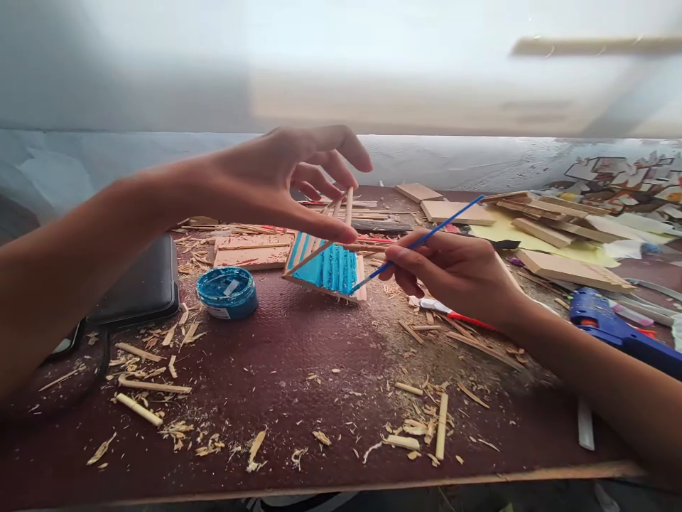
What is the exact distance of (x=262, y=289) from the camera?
270 mm

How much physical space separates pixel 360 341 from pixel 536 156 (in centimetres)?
77.8

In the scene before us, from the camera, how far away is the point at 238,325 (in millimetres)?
226

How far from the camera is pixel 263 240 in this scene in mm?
330

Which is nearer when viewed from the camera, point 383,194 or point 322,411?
point 322,411

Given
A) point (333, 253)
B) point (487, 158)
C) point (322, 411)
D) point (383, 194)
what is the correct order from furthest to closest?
1. point (487, 158)
2. point (383, 194)
3. point (333, 253)
4. point (322, 411)

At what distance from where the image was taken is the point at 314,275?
241 millimetres

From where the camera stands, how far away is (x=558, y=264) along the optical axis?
1.194ft

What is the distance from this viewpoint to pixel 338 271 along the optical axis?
0.27 meters

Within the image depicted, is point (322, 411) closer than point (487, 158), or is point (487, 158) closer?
point (322, 411)

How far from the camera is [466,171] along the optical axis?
0.66 metres

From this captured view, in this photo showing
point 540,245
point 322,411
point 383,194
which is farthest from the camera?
point 383,194

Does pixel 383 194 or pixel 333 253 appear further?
pixel 383 194

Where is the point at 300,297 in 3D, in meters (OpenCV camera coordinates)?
(-0.050, 0.065, 0.271)

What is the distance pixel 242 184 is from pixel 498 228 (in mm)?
484

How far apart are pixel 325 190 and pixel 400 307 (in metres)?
0.19

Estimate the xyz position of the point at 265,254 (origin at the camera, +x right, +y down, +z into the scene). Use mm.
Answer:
(-104, -3, 304)

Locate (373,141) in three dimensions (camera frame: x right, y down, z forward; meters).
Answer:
(0.068, -0.337, 0.524)

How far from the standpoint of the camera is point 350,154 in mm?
168

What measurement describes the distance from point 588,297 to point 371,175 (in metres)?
0.49

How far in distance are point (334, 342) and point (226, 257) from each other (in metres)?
0.19

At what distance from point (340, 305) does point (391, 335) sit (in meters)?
0.07

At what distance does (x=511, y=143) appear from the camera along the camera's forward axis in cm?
61.8
